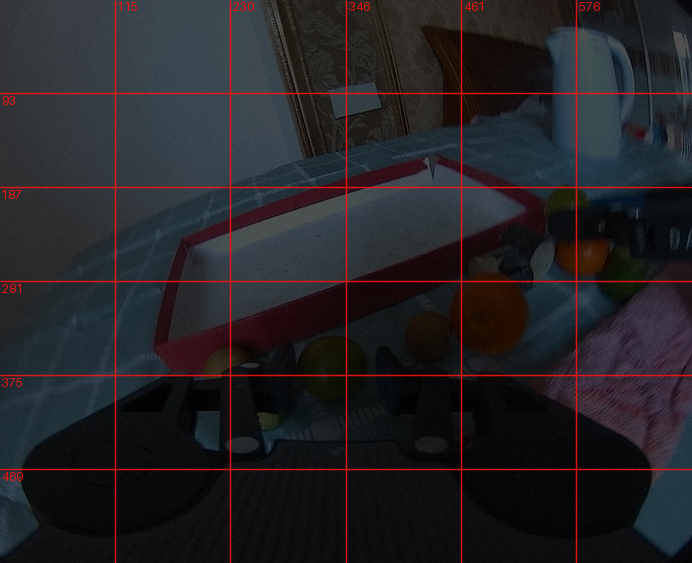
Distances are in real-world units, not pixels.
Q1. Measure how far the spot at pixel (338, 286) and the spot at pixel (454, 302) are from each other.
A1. 66 millimetres

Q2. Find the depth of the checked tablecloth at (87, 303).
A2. 322 millimetres

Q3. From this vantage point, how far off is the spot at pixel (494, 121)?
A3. 713 millimetres

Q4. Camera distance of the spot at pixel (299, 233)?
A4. 331 millimetres

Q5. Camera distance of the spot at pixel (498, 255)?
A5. 178 millimetres

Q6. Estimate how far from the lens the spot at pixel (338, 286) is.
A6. 185 millimetres

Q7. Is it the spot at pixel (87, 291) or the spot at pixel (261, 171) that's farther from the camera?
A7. the spot at pixel (261, 171)

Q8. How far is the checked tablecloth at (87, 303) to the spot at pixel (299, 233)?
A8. 294 millimetres

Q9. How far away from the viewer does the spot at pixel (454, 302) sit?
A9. 158 millimetres

